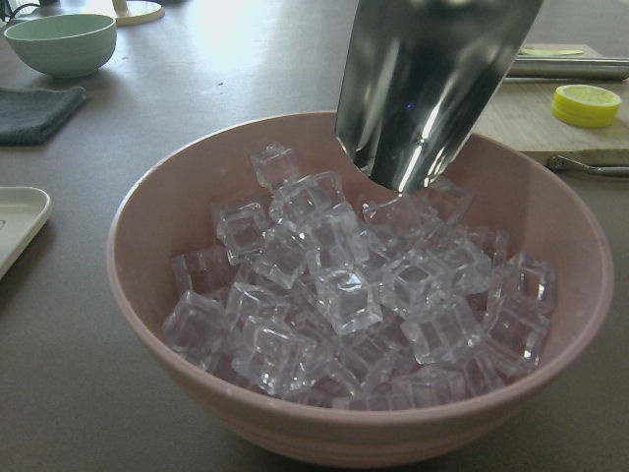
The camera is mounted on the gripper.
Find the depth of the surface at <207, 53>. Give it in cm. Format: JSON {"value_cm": 68.0}
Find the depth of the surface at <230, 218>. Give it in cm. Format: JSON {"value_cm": 24.0}
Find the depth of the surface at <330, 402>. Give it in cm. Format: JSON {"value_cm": 19.0}
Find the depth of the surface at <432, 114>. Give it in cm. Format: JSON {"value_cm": 21.7}
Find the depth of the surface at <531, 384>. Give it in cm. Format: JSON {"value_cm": 12.5}
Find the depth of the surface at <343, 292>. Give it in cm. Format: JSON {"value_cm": 20.1}
